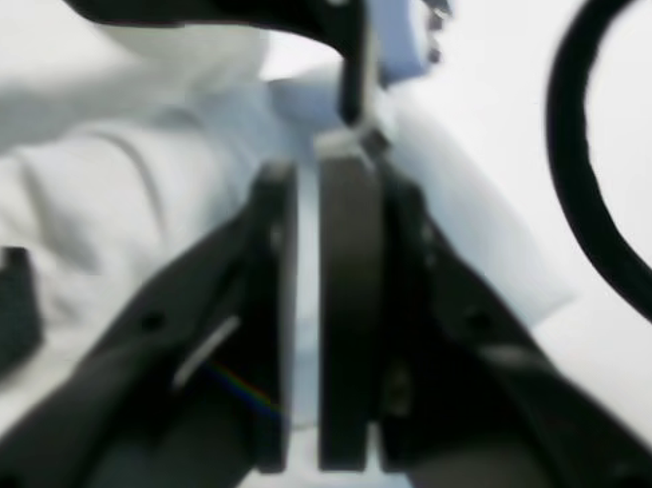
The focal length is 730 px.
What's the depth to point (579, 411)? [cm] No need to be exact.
7 centimetres
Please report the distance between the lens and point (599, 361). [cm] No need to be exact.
29 centimetres
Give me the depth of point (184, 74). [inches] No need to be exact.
10 inches
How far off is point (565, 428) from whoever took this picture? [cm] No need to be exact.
7 centimetres
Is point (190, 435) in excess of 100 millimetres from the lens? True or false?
false
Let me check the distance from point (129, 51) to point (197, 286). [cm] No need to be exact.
19 centimetres
